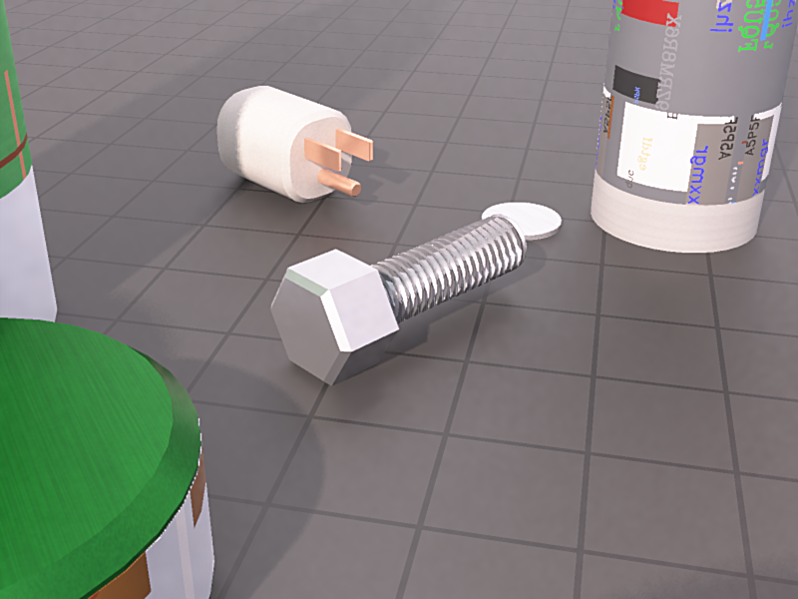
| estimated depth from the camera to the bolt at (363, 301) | 225mm |
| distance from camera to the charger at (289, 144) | 309mm |
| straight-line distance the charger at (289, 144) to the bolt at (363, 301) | 100mm |
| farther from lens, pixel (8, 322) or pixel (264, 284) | Pixel (264, 284) |
